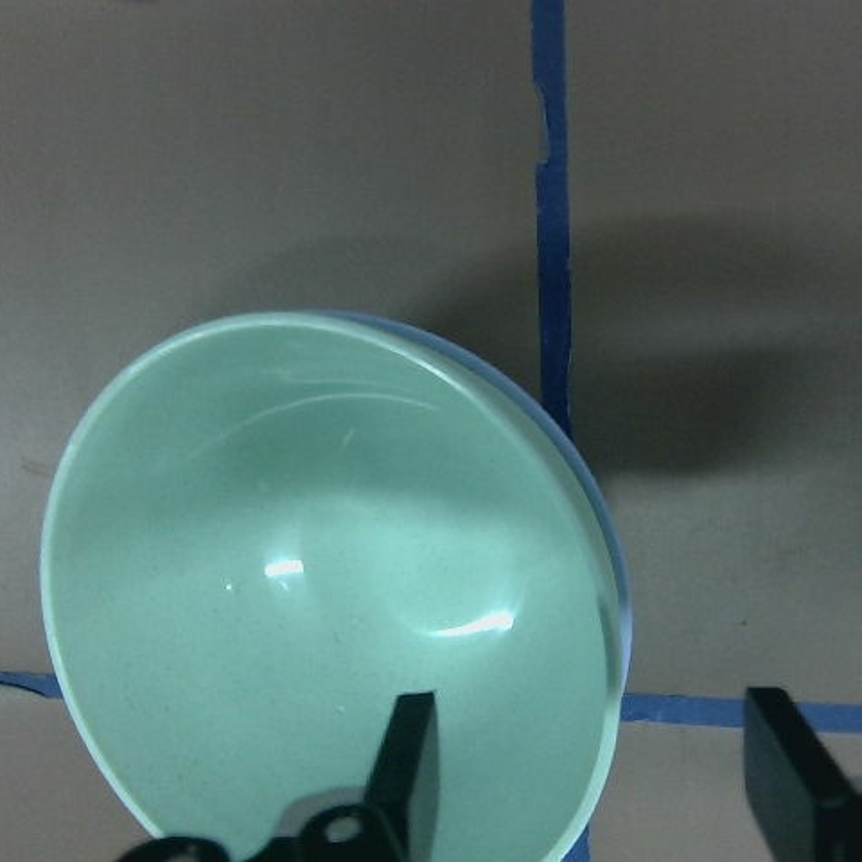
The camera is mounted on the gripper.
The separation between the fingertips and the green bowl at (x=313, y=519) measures fourteen centimetres.
